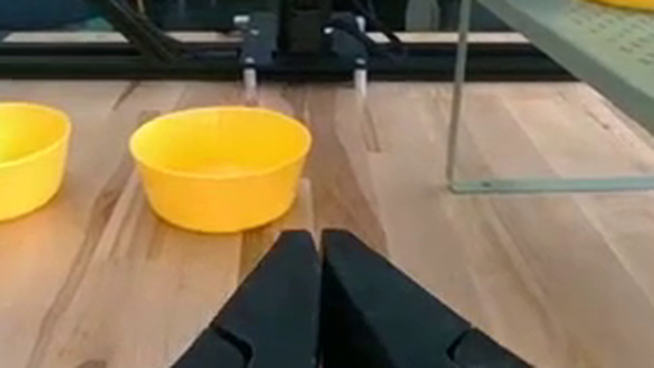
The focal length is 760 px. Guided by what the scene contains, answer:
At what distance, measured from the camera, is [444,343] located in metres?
0.072

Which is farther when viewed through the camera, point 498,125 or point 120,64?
point 120,64

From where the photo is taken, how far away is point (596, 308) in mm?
425

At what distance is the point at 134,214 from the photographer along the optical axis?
49.6cm

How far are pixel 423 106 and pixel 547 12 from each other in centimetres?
32.9

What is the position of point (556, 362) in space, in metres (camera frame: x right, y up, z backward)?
(0.108, -0.084, -0.382)

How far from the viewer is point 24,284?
418 millimetres

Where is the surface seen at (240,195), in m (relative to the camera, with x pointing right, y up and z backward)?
(-0.054, -0.007, -0.463)

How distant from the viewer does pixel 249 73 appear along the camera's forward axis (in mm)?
731

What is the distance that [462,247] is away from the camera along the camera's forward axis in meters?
0.477

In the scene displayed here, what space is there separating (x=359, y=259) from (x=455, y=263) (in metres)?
0.374

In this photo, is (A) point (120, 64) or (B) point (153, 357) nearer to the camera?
(B) point (153, 357)

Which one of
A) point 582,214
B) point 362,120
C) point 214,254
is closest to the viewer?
point 214,254

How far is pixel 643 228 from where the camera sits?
50.4 cm

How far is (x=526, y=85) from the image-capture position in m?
0.750

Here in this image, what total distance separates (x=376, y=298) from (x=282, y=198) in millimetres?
405

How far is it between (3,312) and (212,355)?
1.201ft

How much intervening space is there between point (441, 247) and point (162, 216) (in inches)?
6.93

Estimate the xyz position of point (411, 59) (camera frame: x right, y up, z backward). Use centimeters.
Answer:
(8.4, 12.7, -78.0)

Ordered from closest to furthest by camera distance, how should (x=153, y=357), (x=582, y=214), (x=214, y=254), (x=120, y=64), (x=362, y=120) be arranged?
(x=153, y=357) → (x=214, y=254) → (x=582, y=214) → (x=362, y=120) → (x=120, y=64)

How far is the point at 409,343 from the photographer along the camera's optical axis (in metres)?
0.072

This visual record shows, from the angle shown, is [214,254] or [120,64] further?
[120,64]
